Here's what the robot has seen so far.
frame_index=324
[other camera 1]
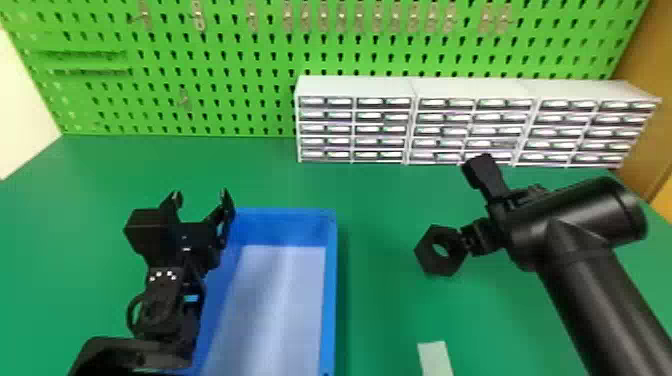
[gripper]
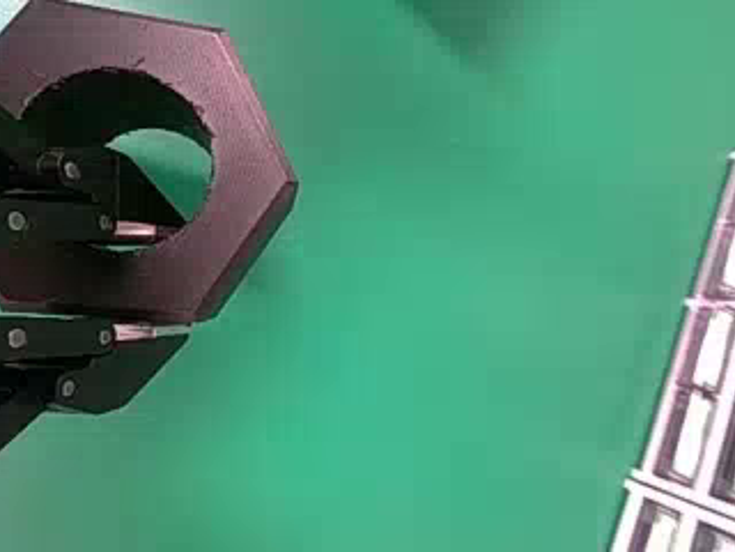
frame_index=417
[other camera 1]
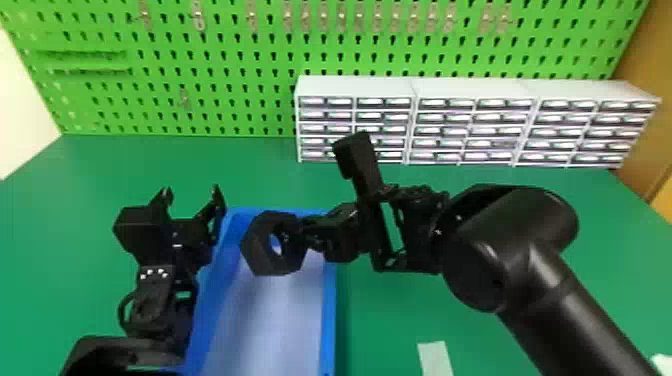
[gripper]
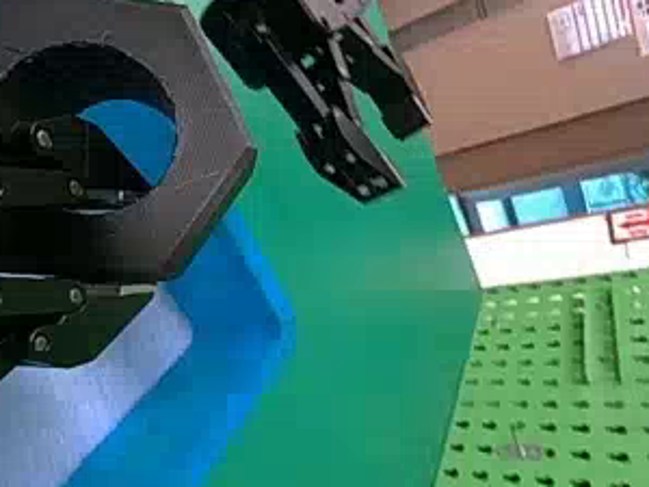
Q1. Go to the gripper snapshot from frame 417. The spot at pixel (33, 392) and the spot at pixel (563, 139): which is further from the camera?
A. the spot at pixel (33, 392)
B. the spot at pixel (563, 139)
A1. B.

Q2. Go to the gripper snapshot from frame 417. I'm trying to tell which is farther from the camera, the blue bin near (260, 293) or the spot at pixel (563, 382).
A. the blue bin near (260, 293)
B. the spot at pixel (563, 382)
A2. B.

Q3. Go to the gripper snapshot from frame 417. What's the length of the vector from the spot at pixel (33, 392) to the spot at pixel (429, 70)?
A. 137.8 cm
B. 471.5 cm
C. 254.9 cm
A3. C.

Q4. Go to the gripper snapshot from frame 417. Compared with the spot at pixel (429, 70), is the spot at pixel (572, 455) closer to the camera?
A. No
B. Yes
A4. B.

